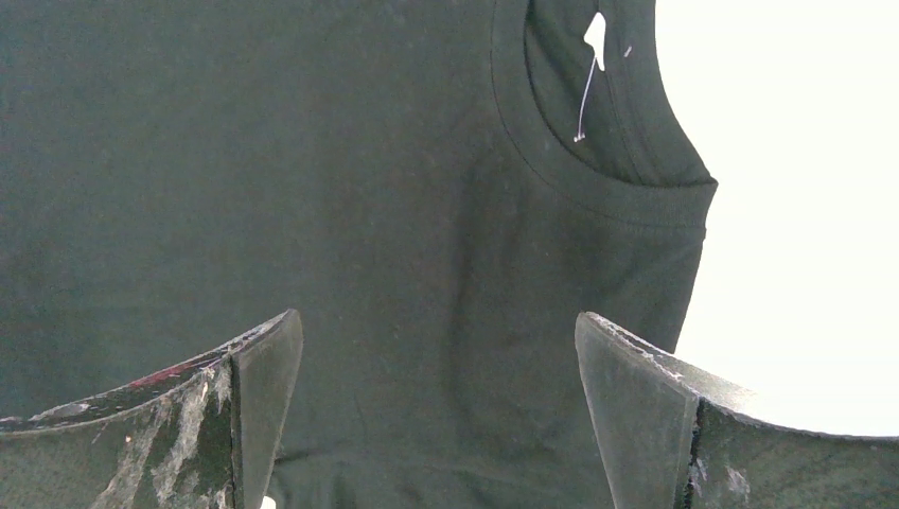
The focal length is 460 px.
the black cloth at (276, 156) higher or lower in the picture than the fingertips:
higher
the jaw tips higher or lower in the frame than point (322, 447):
higher
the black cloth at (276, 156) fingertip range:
19.6 centimetres
